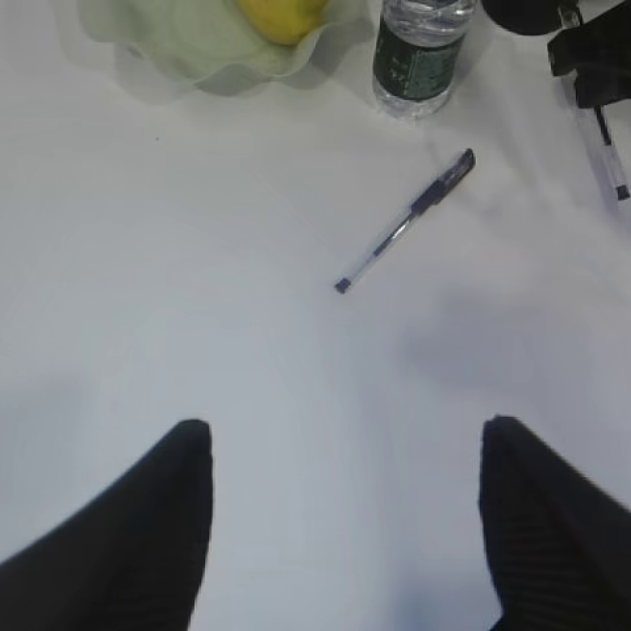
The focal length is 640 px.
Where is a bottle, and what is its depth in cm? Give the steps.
Pixel: (422, 32)
Edge pixels: (376, 48), (456, 61)
Span in the image = √((456 - 376)² + (61 - 48)²) = 81 px
Real span ≈ 5.5 cm
Depth = focal length · real span / span in the image = 640 · 5.5 / 81 = 43.5 cm
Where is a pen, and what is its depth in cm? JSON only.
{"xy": [443, 184], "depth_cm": 47.2}
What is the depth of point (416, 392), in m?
0.423
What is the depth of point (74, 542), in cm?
7.9
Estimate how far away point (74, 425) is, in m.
0.405
